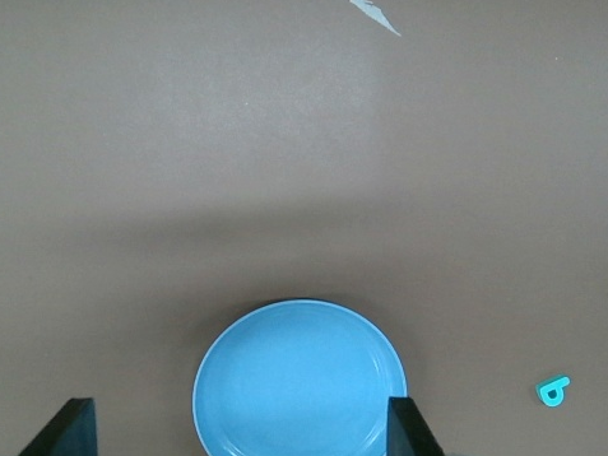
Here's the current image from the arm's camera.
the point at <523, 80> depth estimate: 45 centimeters
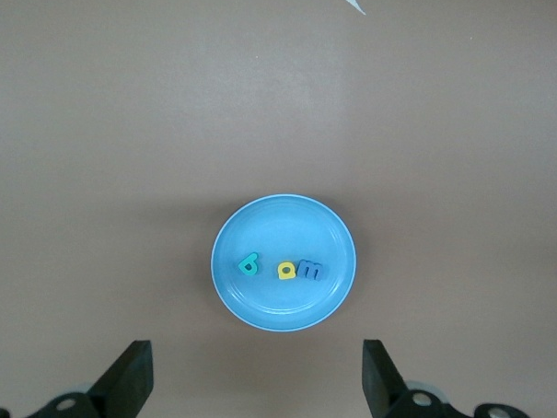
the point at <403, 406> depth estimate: 10 centimeters
